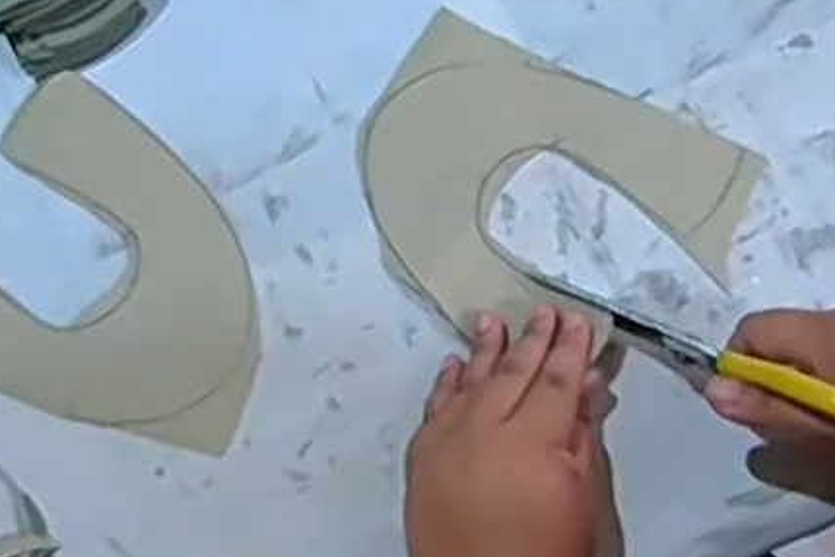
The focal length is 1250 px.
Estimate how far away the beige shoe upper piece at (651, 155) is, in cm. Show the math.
Edge pixels: (367, 116), (724, 279)
True size ~ 19.5 cm
Size in pixels = sqrt((724 - 367)**2 + (279 - 116)**2) = 392 px
Distance = focal length * true size / size in pixels = 1250 * 19.5 / 392 = 62.2 cm
